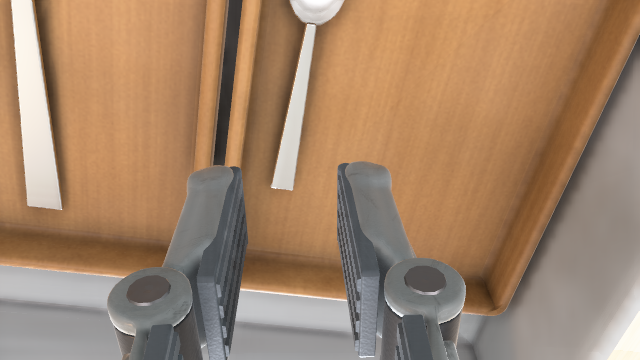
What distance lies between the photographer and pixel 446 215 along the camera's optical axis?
306mm

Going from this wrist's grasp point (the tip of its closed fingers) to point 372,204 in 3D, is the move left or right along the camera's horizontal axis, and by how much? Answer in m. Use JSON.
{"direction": "right", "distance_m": 0.019}

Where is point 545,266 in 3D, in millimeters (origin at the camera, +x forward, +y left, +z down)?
(296, -122, 47)

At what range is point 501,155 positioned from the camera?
287 millimetres

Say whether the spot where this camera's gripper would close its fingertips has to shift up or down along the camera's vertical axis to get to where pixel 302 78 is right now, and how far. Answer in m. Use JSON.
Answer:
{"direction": "up", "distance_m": 0.061}

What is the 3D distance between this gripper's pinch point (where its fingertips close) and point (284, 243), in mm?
177

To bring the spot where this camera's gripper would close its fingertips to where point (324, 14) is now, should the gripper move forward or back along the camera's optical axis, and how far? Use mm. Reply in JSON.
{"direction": "forward", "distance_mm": 105}

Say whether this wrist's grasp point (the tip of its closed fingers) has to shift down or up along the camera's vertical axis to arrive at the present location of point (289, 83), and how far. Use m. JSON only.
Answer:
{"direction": "up", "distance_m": 0.060}

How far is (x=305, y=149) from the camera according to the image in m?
0.280

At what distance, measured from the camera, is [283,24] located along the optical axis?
0.247 metres

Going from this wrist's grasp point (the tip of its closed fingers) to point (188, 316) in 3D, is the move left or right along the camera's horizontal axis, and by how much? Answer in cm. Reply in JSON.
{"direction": "left", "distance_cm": 1.7}

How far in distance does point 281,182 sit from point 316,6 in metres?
0.092

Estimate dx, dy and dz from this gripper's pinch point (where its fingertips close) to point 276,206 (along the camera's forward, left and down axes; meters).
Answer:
(0.162, 0.016, 0.001)

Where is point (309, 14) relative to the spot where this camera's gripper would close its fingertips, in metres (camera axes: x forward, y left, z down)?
(0.105, -0.003, -0.086)

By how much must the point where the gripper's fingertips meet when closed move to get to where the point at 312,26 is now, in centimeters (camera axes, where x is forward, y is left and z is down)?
(10.5, -0.4, -8.1)

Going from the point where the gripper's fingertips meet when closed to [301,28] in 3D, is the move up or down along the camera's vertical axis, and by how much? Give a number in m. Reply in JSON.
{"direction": "up", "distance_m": 0.082}

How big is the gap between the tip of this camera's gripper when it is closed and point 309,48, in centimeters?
13.2

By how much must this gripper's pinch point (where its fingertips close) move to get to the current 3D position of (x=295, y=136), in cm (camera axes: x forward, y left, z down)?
(13.5, 0.5, -3.5)
